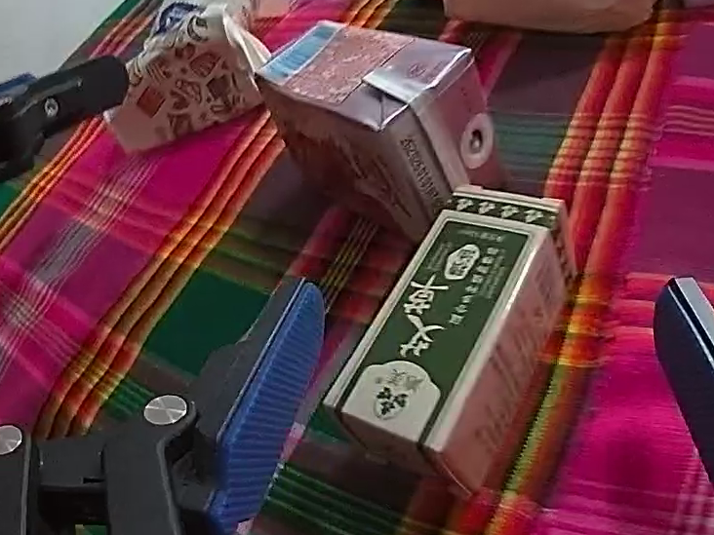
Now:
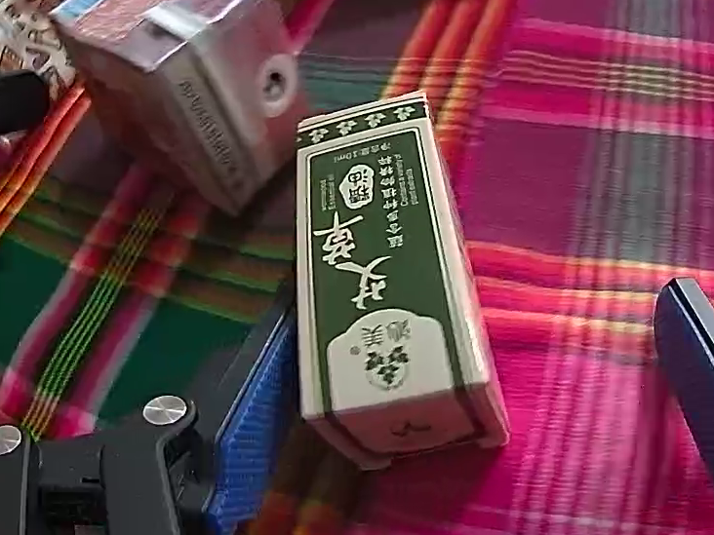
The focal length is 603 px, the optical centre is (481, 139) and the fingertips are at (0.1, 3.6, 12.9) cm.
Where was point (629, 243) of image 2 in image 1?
out of view
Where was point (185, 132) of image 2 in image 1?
[405, 181]
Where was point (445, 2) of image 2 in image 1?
[610, 61]
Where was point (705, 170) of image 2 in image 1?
out of view
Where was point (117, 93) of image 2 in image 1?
[325, 144]
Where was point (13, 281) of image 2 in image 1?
[208, 308]
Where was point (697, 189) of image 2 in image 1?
out of view
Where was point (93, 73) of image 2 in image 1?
[297, 126]
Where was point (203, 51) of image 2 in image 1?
[421, 112]
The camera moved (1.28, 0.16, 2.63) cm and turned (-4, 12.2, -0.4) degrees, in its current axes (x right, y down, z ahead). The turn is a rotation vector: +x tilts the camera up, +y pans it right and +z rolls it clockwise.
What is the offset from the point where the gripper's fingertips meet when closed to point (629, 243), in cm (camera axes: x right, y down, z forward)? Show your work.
Match in image 1: out of view, so can't triangulate
Estimated depth ≈ 13.8 cm
Right of the camera = (x - centre x) · depth / focal length = (629 - 481) · 13.8 / 603 = 3.4 cm
Down from the camera = (y - centre y) · depth / focal length = (243 - 139) · 13.8 / 603 = 2.4 cm
From the fingertips = (right, down, depth) - fingertips = (3.4, 2.4, 13.8) - (0.1, 3.6, 12.9) = (3.3, -1.2, 0.9) cm
Would closing now pinch that exact spot? maybe
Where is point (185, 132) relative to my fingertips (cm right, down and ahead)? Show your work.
Match in image 1: (405, 181)
Lens distortion: too large to triangulate
Estimated depth ≈ 12.5 cm
Right of the camera ≈ -6.7 cm
Down from the camera ≈ -0.2 cm
From the fingertips = (right, down, depth) - fingertips = (-6.7, -0.2, 12.5) - (0.1, 3.6, 12.9) = (-6.8, -3.8, -0.4) cm
Would closing now pinch that exact spot? no
